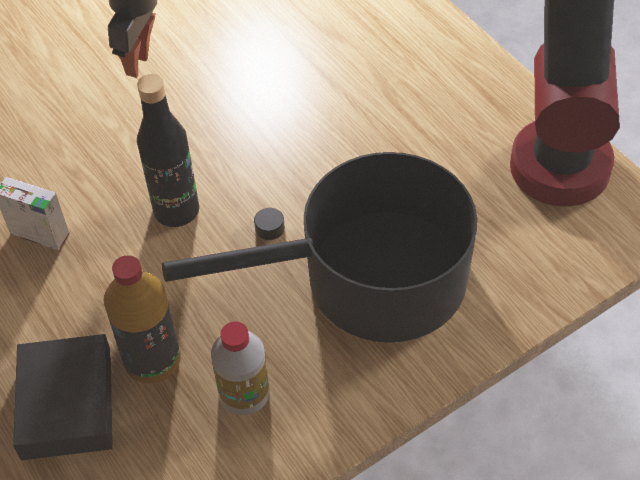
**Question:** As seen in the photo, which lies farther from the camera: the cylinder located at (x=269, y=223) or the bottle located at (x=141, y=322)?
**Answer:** Looks like the cylinder.

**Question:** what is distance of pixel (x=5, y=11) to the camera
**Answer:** It's about 1.75 m away.

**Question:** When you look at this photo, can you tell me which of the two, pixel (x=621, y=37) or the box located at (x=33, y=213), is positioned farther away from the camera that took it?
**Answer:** Pixel (x=621, y=37).

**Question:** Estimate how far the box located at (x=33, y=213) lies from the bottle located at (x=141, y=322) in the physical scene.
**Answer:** Around 0.26 m, point to point.

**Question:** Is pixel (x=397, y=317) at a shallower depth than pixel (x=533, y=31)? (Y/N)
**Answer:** Y

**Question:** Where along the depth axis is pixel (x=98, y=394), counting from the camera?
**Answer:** Its depth is about 1.32 m.

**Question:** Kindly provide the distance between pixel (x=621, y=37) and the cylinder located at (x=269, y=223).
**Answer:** Just about 1.77 m.

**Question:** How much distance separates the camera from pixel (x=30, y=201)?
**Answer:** Close to 1.43 m.

